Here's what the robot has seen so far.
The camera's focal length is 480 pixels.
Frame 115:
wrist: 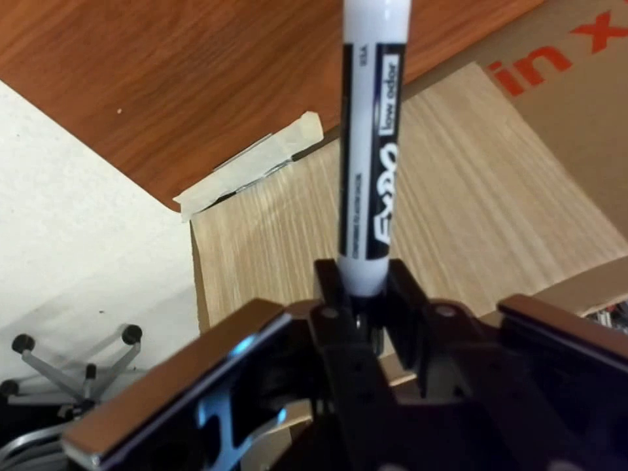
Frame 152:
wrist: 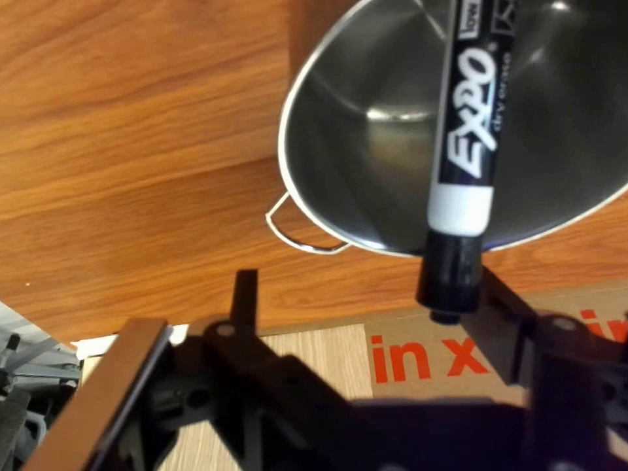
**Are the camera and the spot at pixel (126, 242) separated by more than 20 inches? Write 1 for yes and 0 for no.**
0

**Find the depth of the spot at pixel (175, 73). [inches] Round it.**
7 inches

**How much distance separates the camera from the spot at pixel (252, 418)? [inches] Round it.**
3 inches

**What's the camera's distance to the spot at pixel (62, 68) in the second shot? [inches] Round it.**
7 inches

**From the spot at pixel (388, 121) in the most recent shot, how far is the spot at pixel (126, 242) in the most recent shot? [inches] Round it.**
6 inches

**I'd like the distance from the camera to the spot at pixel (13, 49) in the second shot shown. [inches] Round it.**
7 inches

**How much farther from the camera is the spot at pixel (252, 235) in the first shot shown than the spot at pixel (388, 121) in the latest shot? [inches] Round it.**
5 inches

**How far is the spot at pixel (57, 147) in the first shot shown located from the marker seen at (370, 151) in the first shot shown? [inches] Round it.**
48 inches

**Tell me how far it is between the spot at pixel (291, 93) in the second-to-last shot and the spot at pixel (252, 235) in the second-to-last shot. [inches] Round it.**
4 inches

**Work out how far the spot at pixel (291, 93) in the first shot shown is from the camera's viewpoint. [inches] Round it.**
11 inches

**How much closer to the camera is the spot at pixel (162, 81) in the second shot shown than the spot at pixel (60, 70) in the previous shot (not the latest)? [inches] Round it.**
3 inches

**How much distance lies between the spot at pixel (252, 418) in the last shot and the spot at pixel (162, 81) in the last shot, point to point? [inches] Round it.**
6 inches

